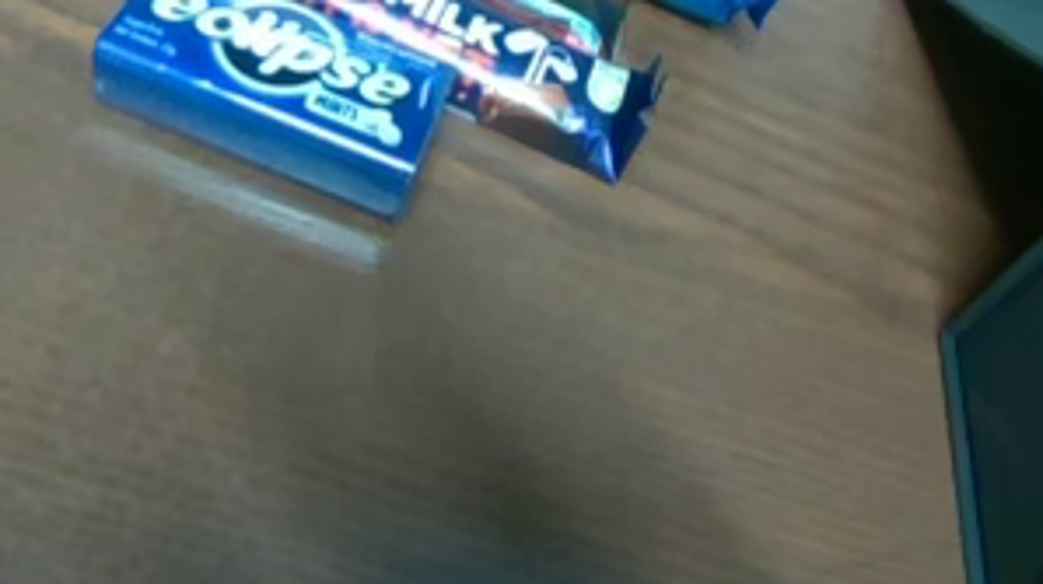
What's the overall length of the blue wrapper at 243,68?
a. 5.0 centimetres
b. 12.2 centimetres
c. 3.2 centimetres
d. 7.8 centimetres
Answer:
d
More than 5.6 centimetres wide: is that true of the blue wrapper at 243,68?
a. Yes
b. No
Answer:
b
